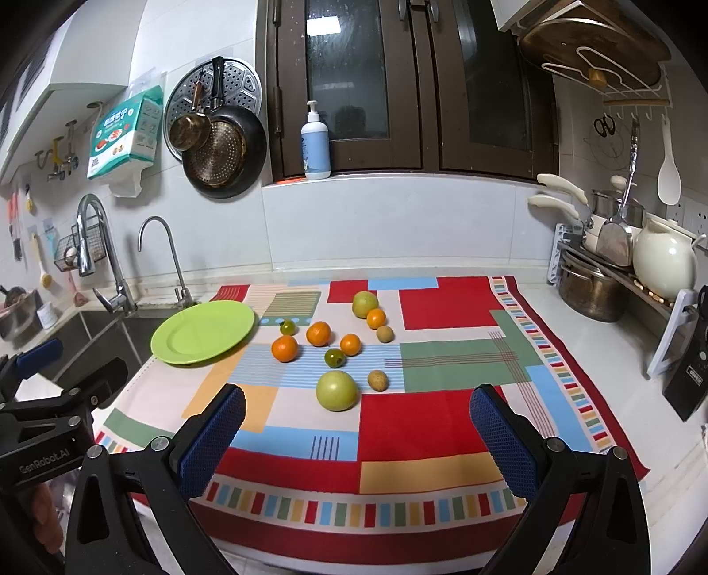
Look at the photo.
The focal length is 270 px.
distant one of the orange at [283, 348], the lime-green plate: the lime-green plate
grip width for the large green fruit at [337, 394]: 5 centimetres
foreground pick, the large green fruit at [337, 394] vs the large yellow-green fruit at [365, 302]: the large green fruit
